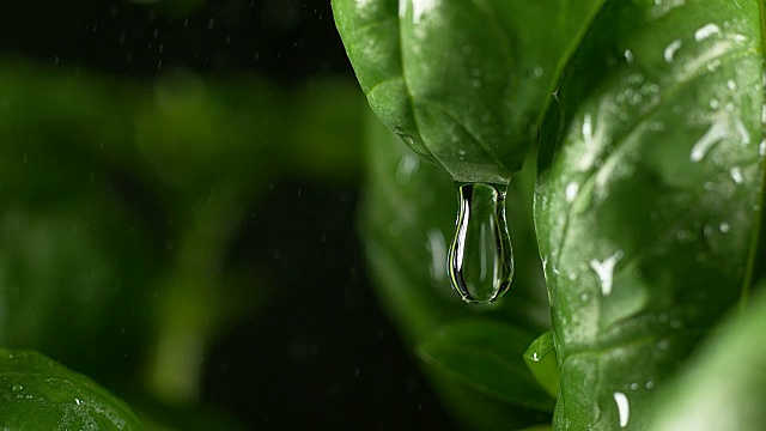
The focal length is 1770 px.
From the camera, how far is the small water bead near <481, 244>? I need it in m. around 0.133 metres
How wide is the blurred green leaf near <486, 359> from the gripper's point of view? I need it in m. around 0.006 metres
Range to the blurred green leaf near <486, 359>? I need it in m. around 0.145 metres
